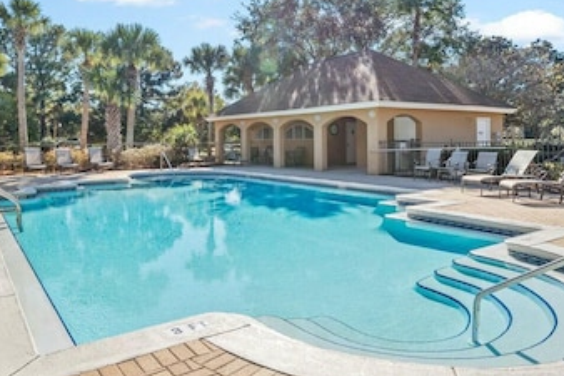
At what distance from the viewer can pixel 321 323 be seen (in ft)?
17.2

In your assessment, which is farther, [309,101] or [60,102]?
[60,102]

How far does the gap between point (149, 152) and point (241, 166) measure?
13.8 ft

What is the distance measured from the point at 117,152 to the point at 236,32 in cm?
1617

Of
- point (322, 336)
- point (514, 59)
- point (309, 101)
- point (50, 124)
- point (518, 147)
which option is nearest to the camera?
point (322, 336)

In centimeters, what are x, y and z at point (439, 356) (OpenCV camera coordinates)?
(131, 138, 423)

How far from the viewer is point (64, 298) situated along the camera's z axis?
6035 millimetres

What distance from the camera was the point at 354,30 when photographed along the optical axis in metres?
31.0

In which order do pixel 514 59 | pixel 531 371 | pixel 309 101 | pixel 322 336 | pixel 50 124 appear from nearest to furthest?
1. pixel 531 371
2. pixel 322 336
3. pixel 309 101
4. pixel 514 59
5. pixel 50 124

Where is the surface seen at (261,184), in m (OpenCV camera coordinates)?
(-0.75, -0.18, 16.96)

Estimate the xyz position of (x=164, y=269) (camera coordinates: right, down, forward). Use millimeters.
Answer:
(-1775, 1196, 7371)

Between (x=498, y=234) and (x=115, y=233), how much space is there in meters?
7.10

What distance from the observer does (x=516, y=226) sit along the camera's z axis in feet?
25.0

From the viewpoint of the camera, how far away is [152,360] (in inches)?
130

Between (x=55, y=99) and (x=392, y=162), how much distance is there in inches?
1336

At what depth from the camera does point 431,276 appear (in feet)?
21.4

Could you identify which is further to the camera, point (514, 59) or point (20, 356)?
point (514, 59)

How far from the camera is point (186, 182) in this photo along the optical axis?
17.9 metres

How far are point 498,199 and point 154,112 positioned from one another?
35829 mm

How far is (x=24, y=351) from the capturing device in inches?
135

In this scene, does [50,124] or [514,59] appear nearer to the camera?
[514,59]

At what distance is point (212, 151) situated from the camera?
79.9 feet

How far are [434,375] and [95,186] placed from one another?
50.0ft
